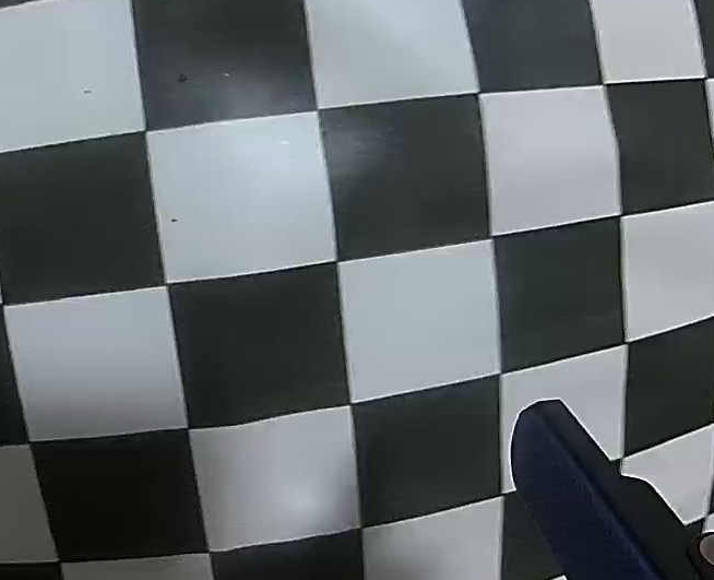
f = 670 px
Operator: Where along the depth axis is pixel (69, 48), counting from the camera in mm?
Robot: 139 mm
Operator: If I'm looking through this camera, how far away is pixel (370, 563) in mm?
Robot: 178 mm
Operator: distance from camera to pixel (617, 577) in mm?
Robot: 84 mm
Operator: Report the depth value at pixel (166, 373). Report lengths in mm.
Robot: 157 mm
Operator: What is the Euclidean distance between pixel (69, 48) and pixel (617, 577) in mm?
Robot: 152 mm
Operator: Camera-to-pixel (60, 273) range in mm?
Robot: 147 mm
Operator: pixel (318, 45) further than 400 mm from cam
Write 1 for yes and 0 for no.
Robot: 0
